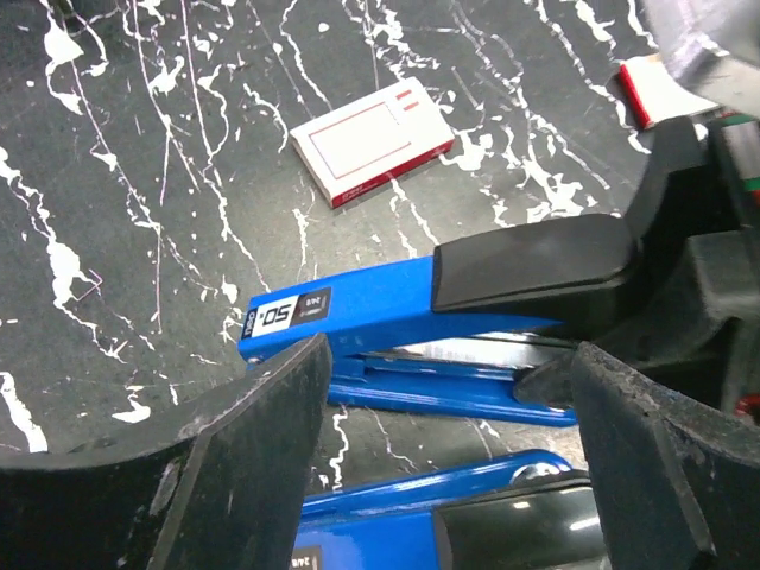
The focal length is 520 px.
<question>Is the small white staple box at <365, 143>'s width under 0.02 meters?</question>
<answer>No.</answer>
